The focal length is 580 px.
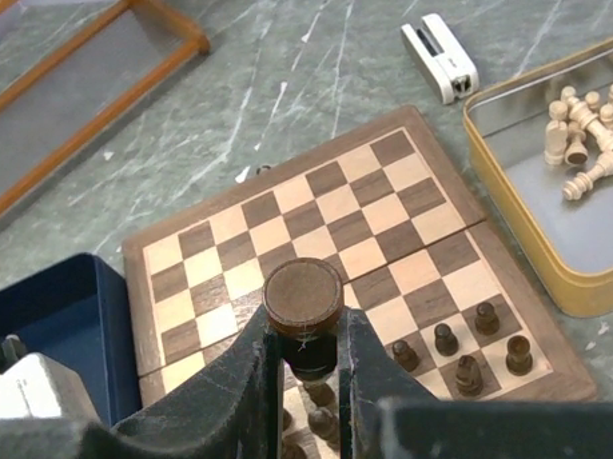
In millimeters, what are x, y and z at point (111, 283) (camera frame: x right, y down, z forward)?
(-158, 44, 479)

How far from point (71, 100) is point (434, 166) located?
1.568 feet

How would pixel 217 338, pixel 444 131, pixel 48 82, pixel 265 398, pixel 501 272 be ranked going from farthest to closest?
pixel 48 82 → pixel 444 131 → pixel 217 338 → pixel 501 272 → pixel 265 398

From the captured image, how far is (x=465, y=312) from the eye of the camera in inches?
15.23

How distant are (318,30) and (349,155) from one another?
0.725 ft

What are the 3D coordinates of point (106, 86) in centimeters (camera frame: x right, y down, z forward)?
(-24.0, -17.2, 71.7)

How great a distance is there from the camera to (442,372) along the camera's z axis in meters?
0.369

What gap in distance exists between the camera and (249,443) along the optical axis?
7.6 cm

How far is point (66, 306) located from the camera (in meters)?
0.536

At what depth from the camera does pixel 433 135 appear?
48.3 centimetres

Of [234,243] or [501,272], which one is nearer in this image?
[501,272]

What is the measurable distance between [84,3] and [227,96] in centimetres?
36.6

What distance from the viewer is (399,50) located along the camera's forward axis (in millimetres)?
592

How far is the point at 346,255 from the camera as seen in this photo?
444mm

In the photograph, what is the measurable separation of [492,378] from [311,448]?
0.124 metres

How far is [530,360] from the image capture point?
347 mm

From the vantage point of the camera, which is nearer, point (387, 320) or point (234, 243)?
point (387, 320)

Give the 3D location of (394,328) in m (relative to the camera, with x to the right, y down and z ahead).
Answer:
(0.062, 0.069, 0.398)

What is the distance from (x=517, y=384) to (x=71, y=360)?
366mm

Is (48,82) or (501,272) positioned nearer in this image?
(501,272)

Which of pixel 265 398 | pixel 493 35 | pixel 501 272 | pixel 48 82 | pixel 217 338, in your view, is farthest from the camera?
pixel 48 82

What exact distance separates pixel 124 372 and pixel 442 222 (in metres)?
0.261

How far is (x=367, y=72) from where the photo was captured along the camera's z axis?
1.928 feet
